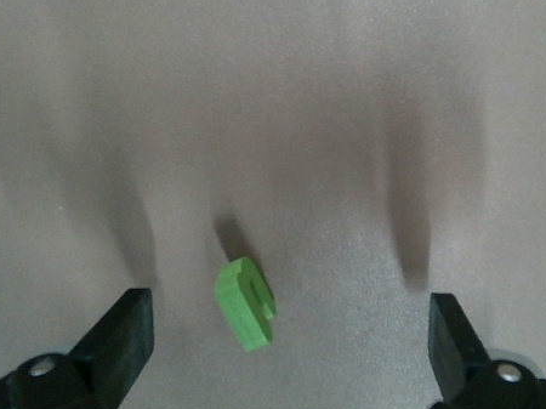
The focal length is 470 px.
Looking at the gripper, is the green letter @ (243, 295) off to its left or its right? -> left
